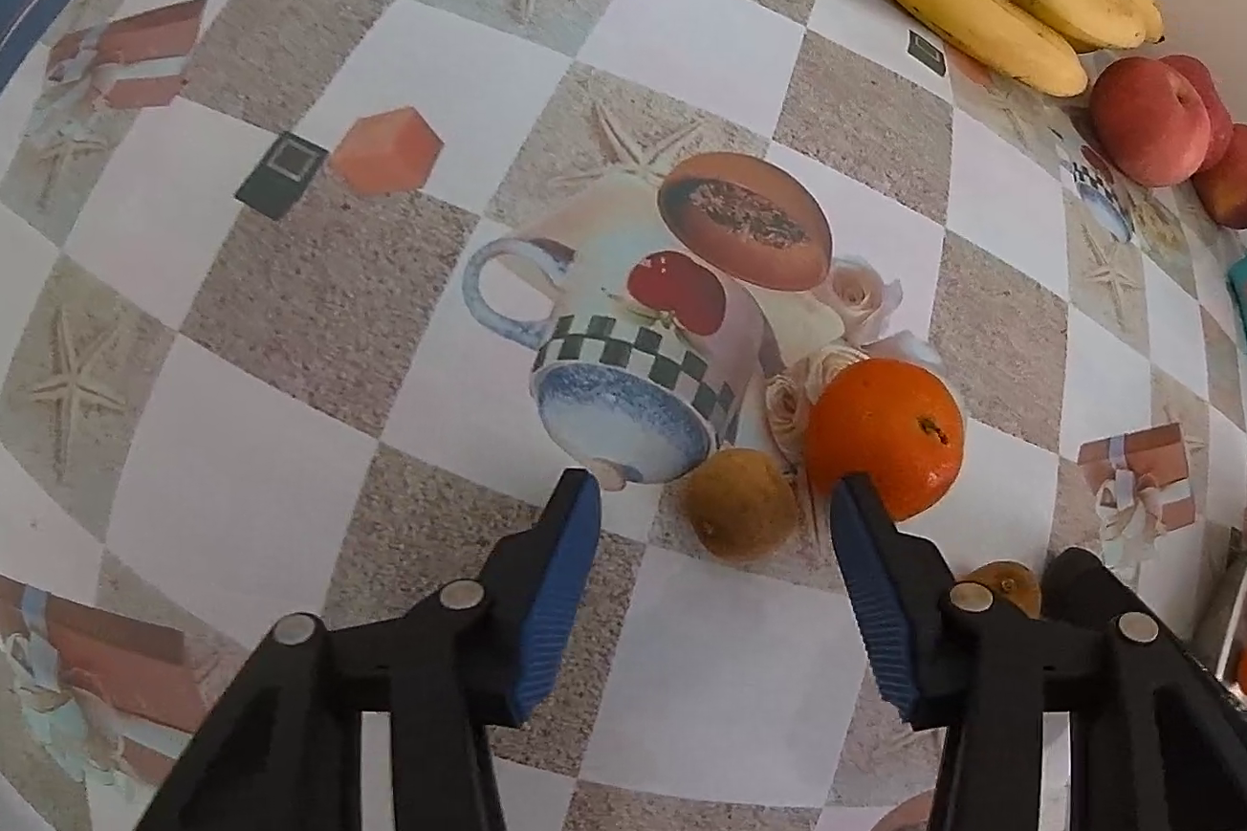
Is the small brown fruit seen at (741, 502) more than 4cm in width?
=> no
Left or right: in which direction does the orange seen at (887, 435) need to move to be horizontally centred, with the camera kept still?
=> left
